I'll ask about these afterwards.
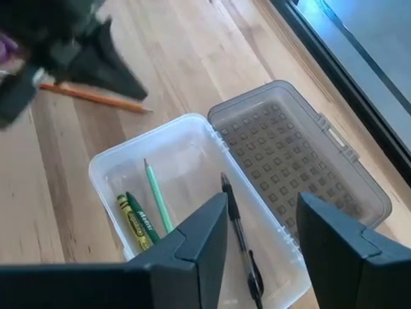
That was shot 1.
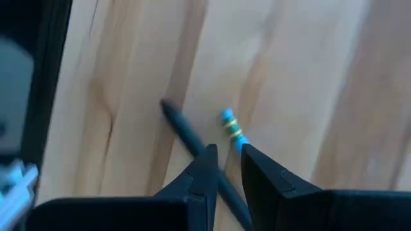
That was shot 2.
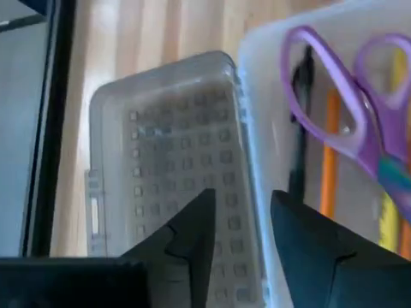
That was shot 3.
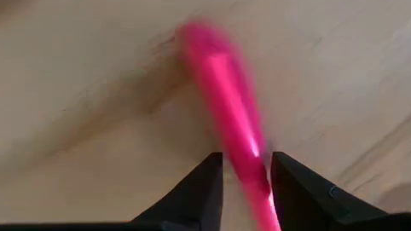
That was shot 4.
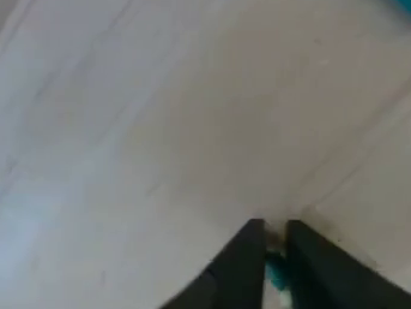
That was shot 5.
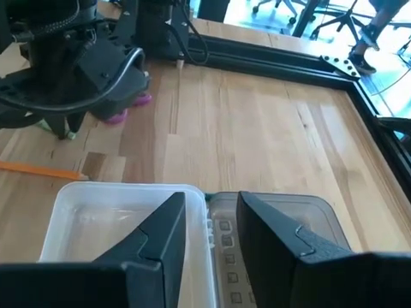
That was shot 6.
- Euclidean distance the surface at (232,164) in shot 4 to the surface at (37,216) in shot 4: 7.8 cm.
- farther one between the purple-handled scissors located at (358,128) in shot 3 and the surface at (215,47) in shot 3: The surface at (215,47) in shot 3.
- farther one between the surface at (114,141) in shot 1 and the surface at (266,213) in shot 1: The surface at (114,141) in shot 1.
